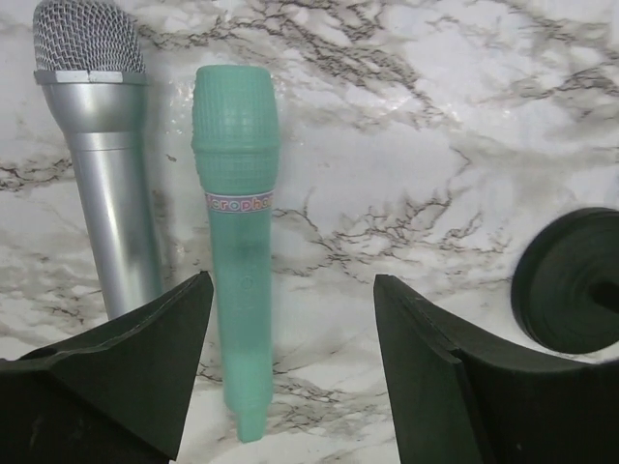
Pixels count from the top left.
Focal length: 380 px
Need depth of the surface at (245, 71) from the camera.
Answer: It's roughly 177 mm from the lens.
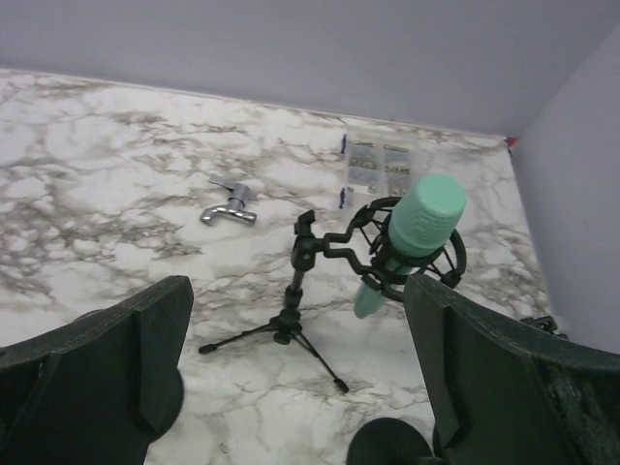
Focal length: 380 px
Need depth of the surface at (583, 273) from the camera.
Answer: It's roughly 599 mm from the lens.
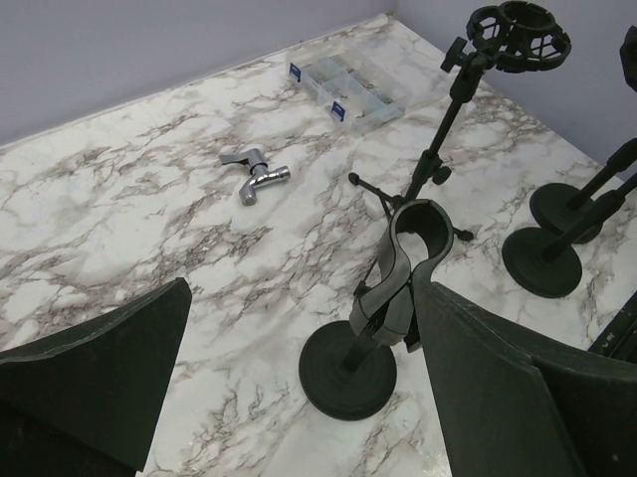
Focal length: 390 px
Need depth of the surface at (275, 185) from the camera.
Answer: It's roughly 570 mm from the lens.
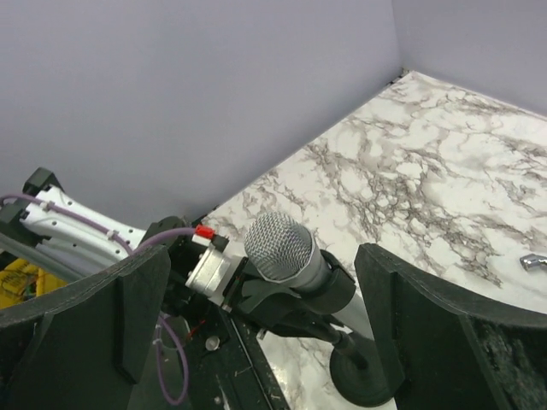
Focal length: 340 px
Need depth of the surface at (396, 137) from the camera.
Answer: It's roughly 785 mm from the lens.
